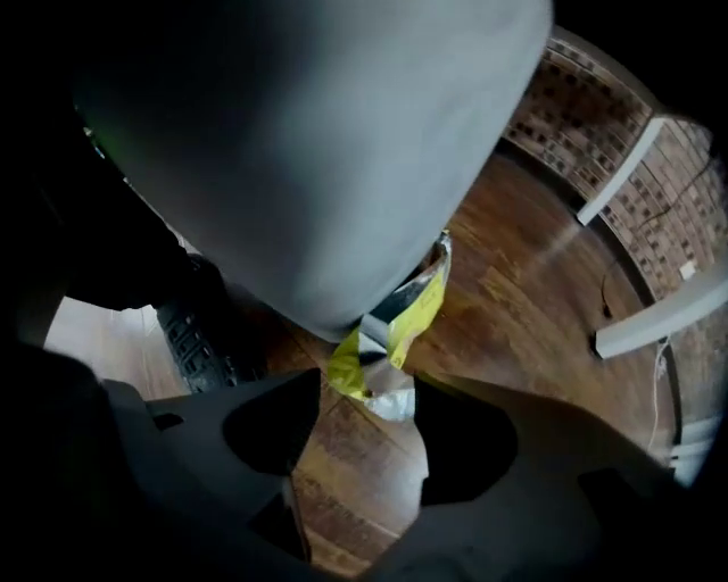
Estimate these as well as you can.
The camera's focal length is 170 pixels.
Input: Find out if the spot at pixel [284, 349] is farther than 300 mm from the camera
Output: No.
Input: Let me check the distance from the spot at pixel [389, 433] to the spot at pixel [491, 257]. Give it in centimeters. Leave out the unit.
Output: 35.2
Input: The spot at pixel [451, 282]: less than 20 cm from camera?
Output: No.
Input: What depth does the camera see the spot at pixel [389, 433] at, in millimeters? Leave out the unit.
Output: 170
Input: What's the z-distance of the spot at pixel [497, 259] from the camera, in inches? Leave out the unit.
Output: 11.6
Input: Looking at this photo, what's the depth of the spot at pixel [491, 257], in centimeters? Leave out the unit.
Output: 29.6
